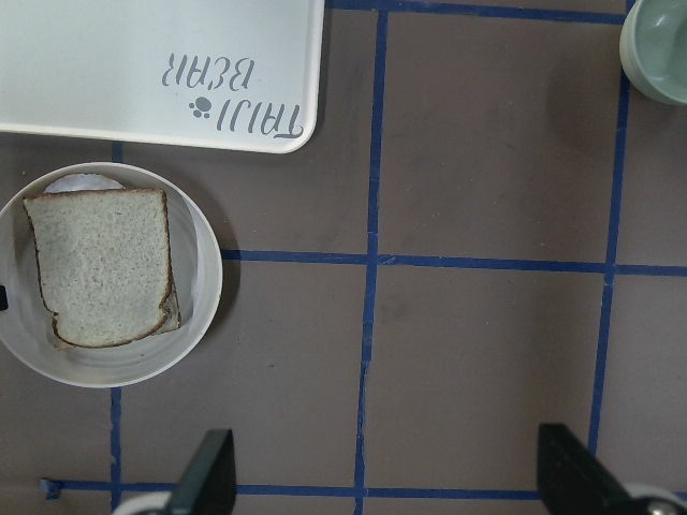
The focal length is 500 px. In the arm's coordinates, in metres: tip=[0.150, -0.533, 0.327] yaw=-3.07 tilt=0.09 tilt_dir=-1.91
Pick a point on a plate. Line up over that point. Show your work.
Plate: at (134, 362)
Going straight down, the gripper lands at: (347, 306)
Offset right in the picture ≈ -0.202 m
Offset up in the picture ≈ -0.045 m
Picture right, in the arm's axes = (cos(yaw), sin(yaw)) = (cos(-3.07), sin(-3.07)) = (-0.997, -0.072)
Picture up, in the arm's axes = (-sin(yaw), cos(yaw)) = (0.072, -0.997)
Move = offset right * picture right + offset up * picture up = -0.202 * (-0.997, -0.072) + (-0.045) * (0.072, -0.997) = (0.198, 0.059) m
Target = tip + move = (0.150, -0.533) + (0.198, 0.059) = (0.348, -0.474) m
Distance to move = sqrt(0.198^2 + 0.059^2) = 0.207 m
Already lined up (within 0.02 m)? 0.207 >= 0.02, so no
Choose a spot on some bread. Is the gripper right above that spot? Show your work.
Bread: at (103, 260)
Going straight down, the gripper lands at: (347, 306)
Offset right in the picture ≈ -0.219 m
Offset up in the picture ≈ 0.053 m
Picture right, in the arm's axes = (cos(yaw), sin(yaw)) = (cos(-3.07), sin(-3.07)) = (-0.997, -0.072)
Picture up, in the arm's axes = (-sin(yaw), cos(yaw)) = (0.072, -0.997)
Move = offset right * picture right + offset up * picture up = -0.219 * (-0.997, -0.072) + 0.053 * (0.072, -0.997) = (0.222, -0.037) m
Target = tip + move = (0.150, -0.533) + (0.222, -0.037) = (0.372, -0.570) m
Distance to move = sqrt(0.222^2 + (-0.037)^2) = 0.225 m
Lined up (within 0.02 m)? 0.225 >= 0.02, so no
